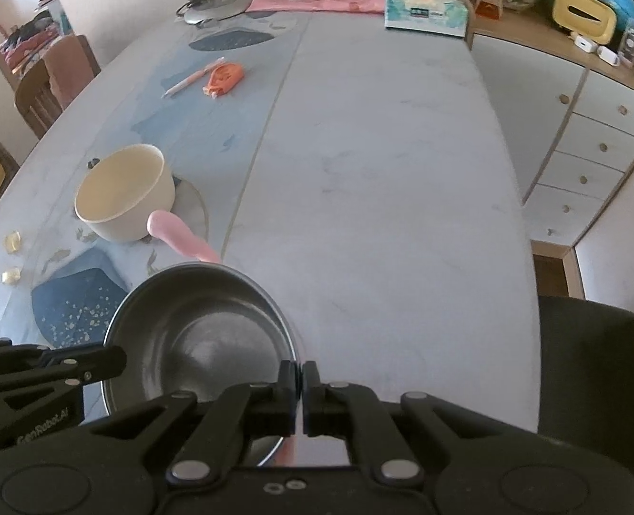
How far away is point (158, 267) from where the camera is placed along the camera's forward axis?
0.335 meters

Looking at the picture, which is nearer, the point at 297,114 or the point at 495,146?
the point at 495,146

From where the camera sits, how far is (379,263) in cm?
32.0

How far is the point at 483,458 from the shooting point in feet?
0.178

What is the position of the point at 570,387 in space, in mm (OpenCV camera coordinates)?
(482, 229, 507)

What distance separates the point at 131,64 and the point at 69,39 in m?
0.590

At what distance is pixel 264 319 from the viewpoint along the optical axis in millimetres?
180

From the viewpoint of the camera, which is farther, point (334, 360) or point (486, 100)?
point (486, 100)

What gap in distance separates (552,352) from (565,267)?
30.27 inches

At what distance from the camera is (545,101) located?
651 millimetres

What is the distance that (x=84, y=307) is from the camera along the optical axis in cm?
31.5

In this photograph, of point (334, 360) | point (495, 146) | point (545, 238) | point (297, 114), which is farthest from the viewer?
point (545, 238)

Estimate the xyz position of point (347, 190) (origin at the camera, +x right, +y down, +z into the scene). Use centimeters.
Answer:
(3.2, -7.0, 36.9)

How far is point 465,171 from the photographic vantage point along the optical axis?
376 millimetres

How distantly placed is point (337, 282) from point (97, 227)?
24.4 cm

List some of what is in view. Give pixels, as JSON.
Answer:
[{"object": "drawer cabinet", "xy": [591, 127]}]

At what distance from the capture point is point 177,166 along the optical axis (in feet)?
1.351

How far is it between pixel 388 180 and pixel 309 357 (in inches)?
8.12
